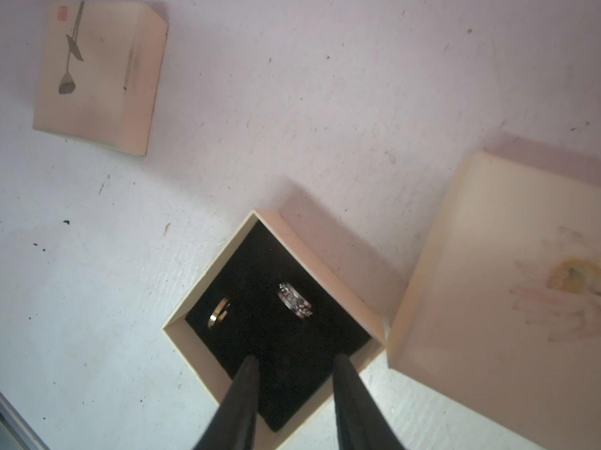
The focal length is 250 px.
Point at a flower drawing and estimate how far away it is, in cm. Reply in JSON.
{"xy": [577, 269], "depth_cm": 9.0}
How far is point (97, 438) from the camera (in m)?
0.20
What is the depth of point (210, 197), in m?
0.17
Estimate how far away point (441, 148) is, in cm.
13.4
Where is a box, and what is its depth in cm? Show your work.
Pixel: (103, 38)
Opposite edges: (41, 62), (157, 82)
Size in the image = √((157 − 41)² + (82 − 62)²) = 118 px
Real size ≈ 8.9 cm
Depth = focal length × real size / size in the image = 250 × 8.9 / 118 = 18.9 cm
